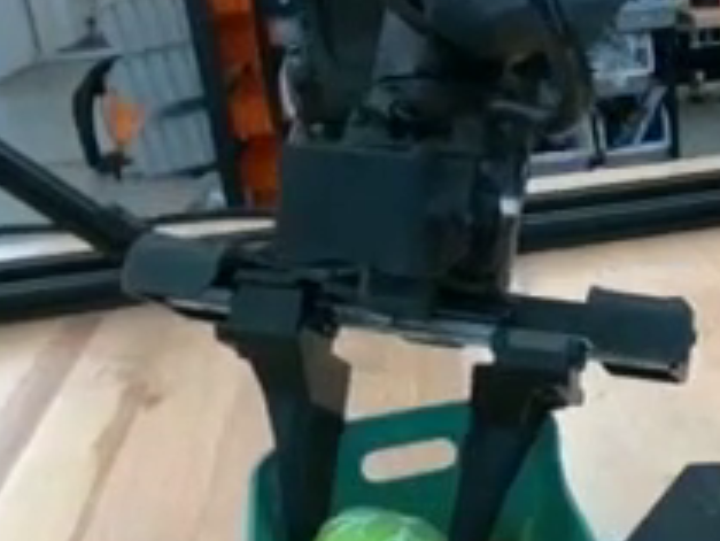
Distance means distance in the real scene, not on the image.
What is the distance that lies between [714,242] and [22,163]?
1.383ft

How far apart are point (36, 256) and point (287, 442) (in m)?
0.472

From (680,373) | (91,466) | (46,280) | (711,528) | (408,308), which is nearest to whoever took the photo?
(711,528)

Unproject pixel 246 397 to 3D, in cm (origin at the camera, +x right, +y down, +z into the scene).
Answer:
(-5.3, 6.4, 58.6)

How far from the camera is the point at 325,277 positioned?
0.363 metres

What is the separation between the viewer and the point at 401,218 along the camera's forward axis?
314 mm

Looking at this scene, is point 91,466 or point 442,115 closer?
point 442,115

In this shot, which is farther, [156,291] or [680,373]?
[156,291]

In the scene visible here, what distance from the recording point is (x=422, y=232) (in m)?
0.313

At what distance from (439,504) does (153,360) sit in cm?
29.0

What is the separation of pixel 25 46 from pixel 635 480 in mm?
5124

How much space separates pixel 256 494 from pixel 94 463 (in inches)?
7.51

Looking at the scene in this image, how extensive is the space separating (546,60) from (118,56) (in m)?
2.550

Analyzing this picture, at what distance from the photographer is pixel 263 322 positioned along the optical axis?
0.360 metres

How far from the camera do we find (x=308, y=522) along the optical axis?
36.5 cm

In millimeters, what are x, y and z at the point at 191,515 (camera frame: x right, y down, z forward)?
(-66, 101, 484)

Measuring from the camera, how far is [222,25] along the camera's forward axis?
2.648 m

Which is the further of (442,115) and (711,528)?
(442,115)

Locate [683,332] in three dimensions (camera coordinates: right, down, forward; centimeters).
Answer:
(9.6, 1.8, 32.2)

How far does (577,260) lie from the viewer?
2.287 feet

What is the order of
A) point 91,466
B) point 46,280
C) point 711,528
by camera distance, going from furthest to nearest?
point 46,280, point 91,466, point 711,528

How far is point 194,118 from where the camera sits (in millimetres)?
2733

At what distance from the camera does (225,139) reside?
2.694 meters
